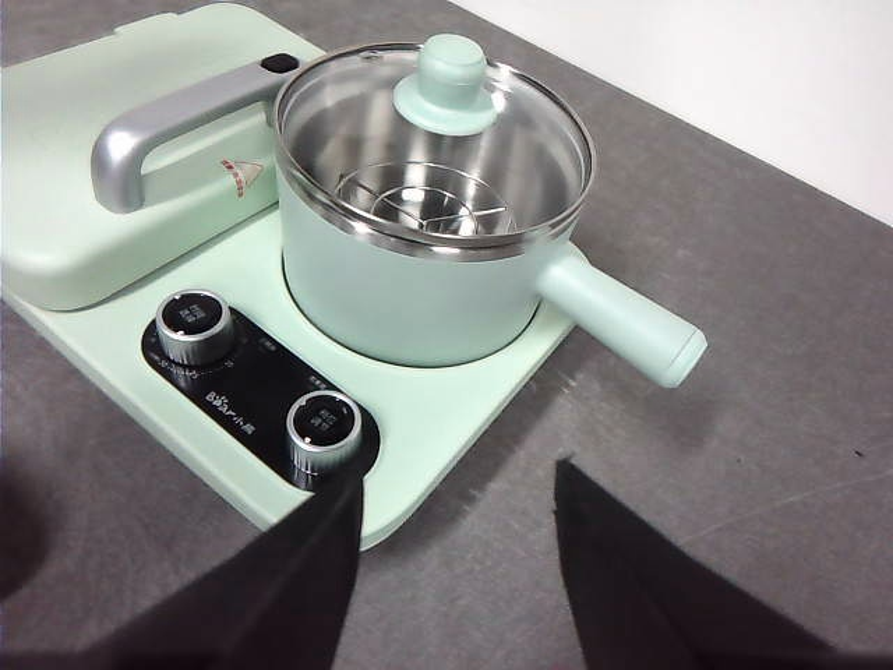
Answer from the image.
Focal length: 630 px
**Quick one: fingertip distance to the chrome handle at (147,126)? [centimetres]**
26.9 cm

**how much do i slide the jaws over and up or down so they're lined up on the small mint-green steamer at (436,170)
[centimetres]**
1.3 cm to the left, 2.8 cm up

**In the approach direction, what's the distance between the fingertips and the small mint-green steamer at (436,170)? [centimetres]**
27.1 cm

